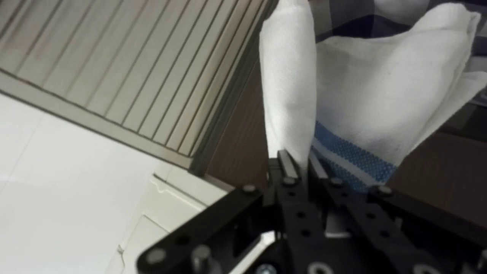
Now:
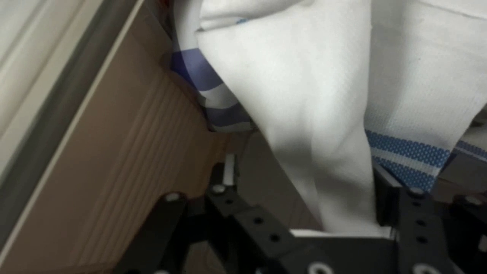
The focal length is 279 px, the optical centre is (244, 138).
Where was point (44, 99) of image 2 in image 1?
[237, 65]
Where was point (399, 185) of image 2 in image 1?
on the gripper
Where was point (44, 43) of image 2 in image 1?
[240, 37]
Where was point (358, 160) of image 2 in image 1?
moved
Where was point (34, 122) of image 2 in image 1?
[233, 76]
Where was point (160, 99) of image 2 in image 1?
hidden
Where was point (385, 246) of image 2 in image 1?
on the gripper
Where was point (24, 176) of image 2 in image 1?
[228, 103]
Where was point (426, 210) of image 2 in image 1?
on the gripper
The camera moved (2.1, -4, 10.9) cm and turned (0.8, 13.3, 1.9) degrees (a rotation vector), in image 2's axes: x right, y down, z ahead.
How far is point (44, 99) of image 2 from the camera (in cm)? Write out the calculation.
Same point in image 1: (237, 65)
Lens distortion: small
Without the rotation = (237, 65) rotated by (-0.8, -13.3, -1.9) degrees = (168, 68)
Parallax in x = 168 - 44 = 124 px
Pixels from centre = 168 - 244 = -76 px
Depth = (focal length × move right - pixels from centre × move ahead) / parallax = (279 × 2.1 - (-76) × 10.9) / 124 = (585.9 - (-828.4)) / 124 = 1414.3 / 124 = 11.4 cm
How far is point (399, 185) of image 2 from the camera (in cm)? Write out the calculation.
Same point in image 1: it moves with the camera, so can't triangulate
Depth by eye ≈ 13.4 cm
